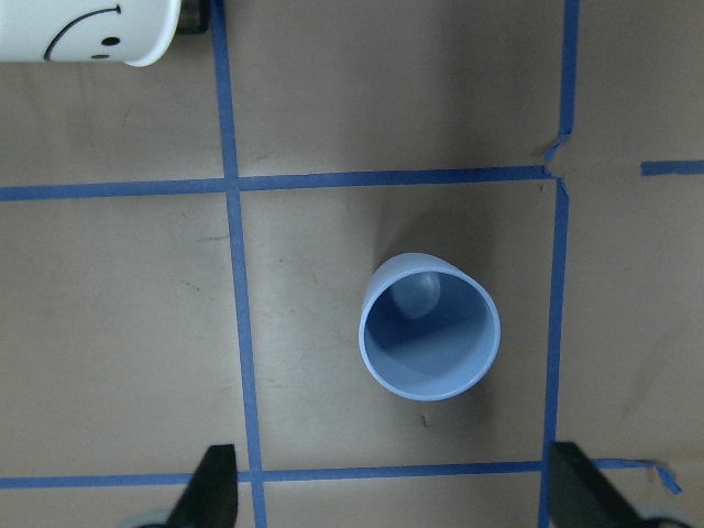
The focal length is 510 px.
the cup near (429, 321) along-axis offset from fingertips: 0.22 meters.
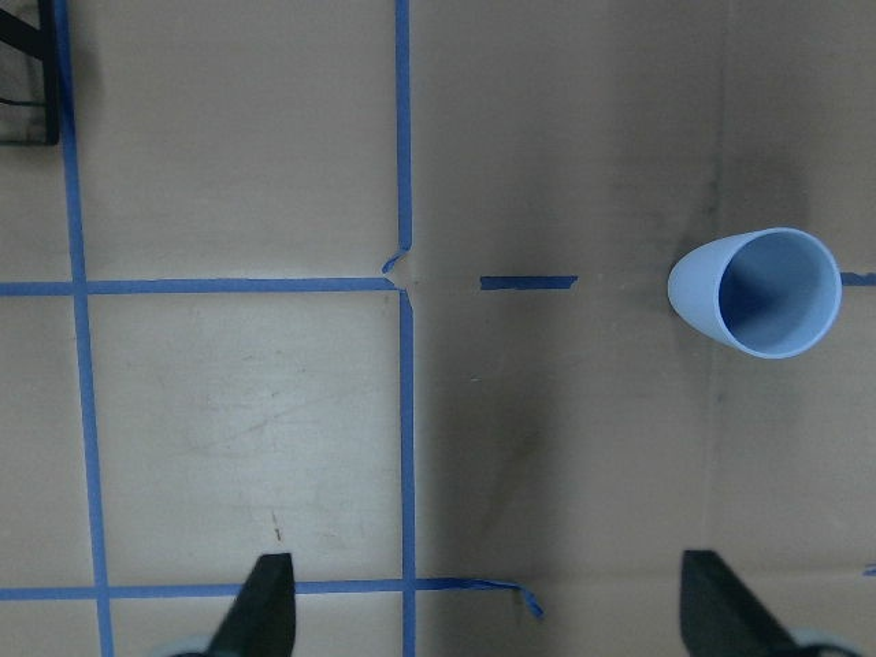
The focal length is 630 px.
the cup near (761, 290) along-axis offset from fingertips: 0.30 meters.
